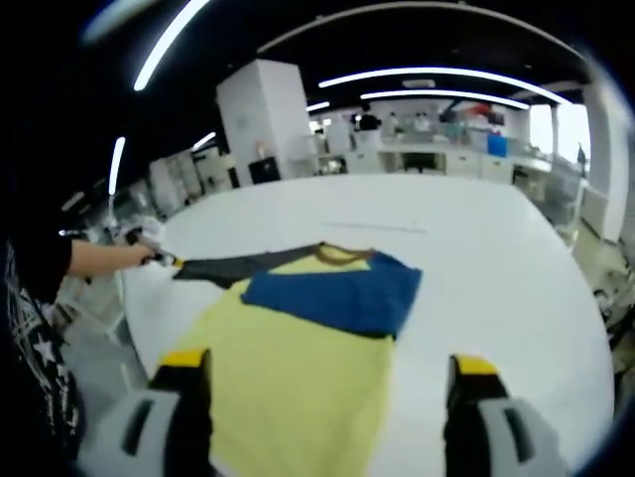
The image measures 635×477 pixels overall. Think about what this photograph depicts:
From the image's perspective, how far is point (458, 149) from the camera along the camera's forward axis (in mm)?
1881

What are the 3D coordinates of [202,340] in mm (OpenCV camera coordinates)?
(-216, 144, 299)

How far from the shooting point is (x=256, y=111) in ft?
7.46

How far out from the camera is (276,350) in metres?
0.27

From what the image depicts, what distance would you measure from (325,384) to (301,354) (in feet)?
0.19

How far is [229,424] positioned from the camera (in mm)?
174

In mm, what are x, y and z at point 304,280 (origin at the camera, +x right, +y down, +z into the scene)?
(-40, 41, 379)

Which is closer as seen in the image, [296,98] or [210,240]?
[210,240]

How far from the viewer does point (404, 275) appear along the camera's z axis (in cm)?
34.0

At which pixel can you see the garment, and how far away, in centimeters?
[297, 338], 28.3 centimeters

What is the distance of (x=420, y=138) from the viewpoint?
3.13 meters

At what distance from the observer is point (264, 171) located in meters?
2.56

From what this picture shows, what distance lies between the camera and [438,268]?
345mm

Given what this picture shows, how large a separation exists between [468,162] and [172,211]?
6346 mm

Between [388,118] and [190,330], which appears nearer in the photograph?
[190,330]

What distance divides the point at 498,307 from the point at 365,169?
7.728ft

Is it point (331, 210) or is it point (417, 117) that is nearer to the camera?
point (331, 210)

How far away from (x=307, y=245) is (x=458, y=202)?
1.709 feet
